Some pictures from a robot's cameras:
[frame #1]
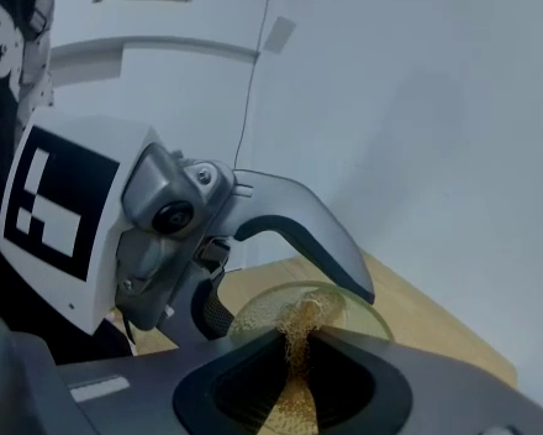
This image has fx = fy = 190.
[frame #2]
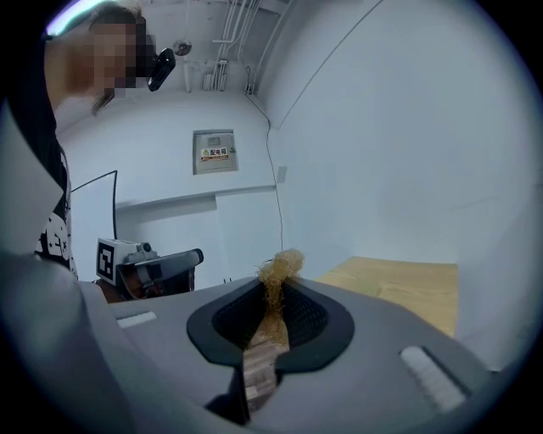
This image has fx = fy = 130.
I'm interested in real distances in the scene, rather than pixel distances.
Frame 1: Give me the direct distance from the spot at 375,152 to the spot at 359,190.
4.8 in
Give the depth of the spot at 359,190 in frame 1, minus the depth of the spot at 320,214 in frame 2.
-17.8 in
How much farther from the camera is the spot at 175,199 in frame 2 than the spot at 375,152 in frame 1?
24.5 in
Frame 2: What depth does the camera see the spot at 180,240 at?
43.8 in
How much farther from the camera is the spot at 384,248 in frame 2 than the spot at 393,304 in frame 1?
7.8 in
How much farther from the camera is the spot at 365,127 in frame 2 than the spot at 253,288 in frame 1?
6.0 in
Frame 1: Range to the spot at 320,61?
23.2 in
